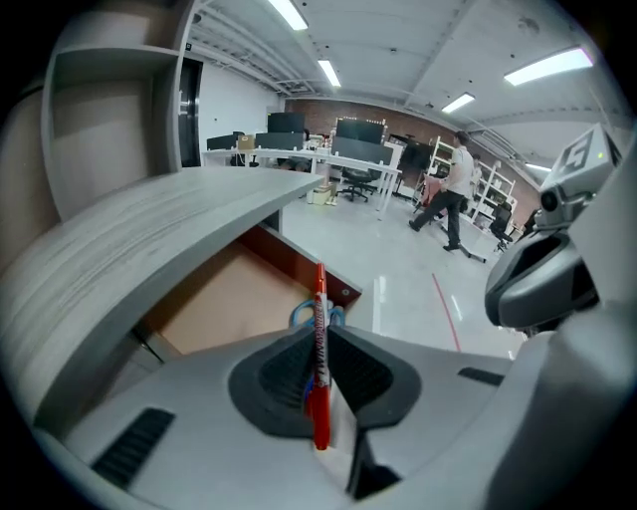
Which one is less deep in the scene, the surface at (x=337, y=253) or the open drawer seen at (x=235, y=299)?
Answer:
the open drawer seen at (x=235, y=299)
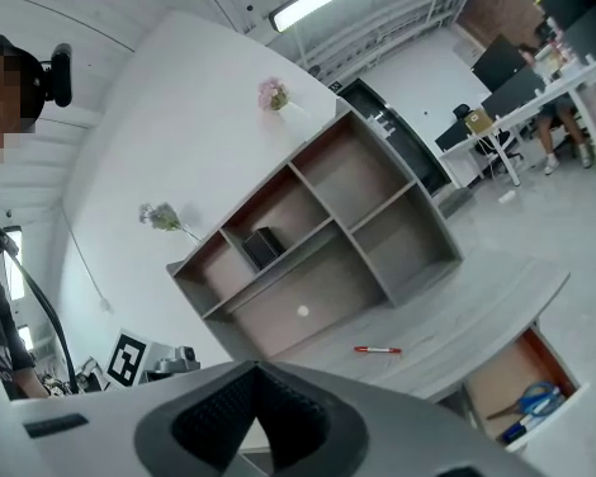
Which one is less deep in the scene, the pen seen at (x=381, y=350) or the surface at (x=411, y=382)?
Answer:
the surface at (x=411, y=382)
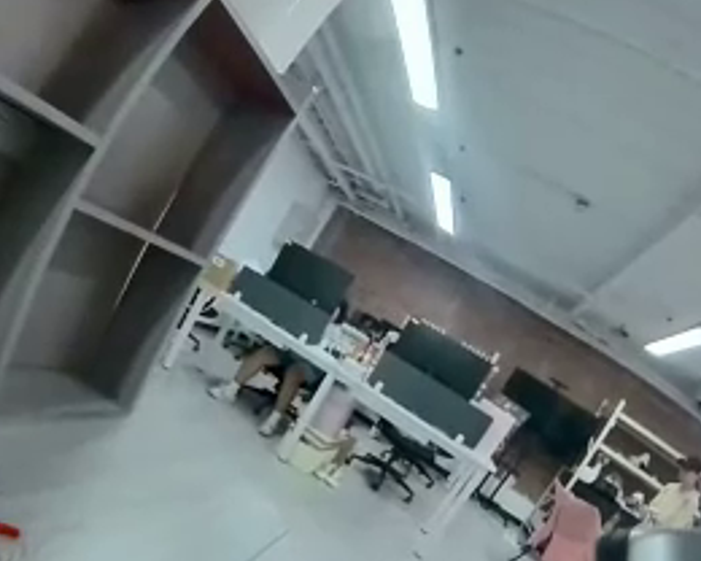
Which one is less deep in the scene, the surface at (x=160, y=276) or the surface at (x=198, y=303)?
Answer:
the surface at (x=160, y=276)
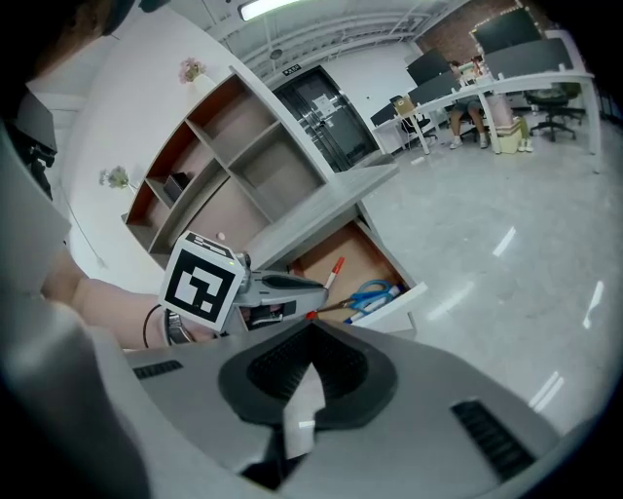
Which one is less deep in the scene, the surface at (x=424, y=142) or the surface at (x=192, y=214)?
Answer:
the surface at (x=192, y=214)
